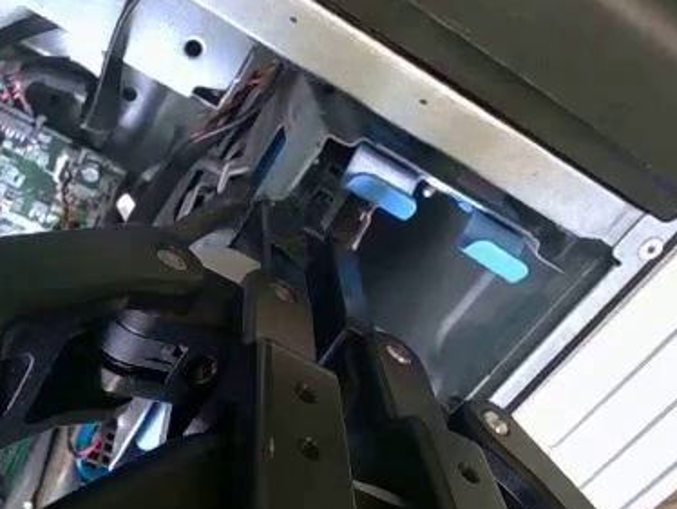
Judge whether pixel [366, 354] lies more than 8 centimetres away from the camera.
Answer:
yep
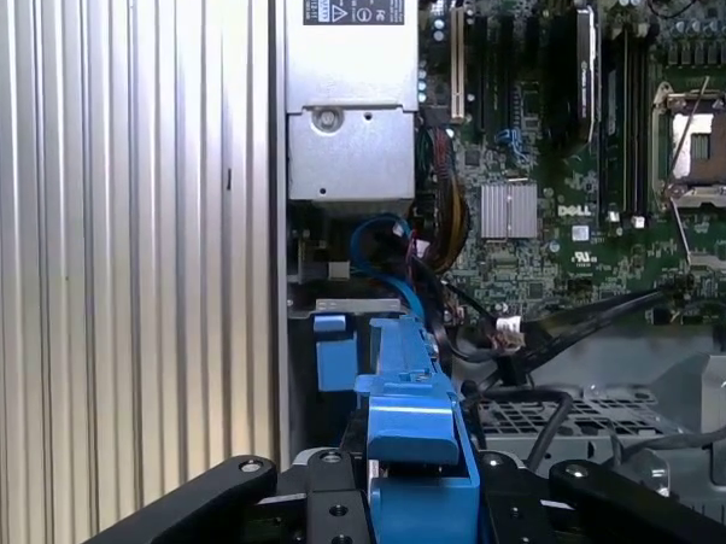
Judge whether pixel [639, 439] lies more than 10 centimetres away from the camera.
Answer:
yep
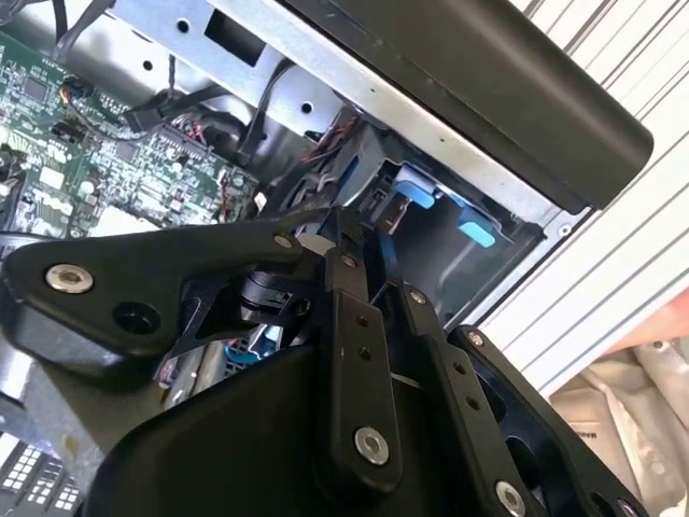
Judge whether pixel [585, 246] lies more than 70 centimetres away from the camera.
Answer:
nope
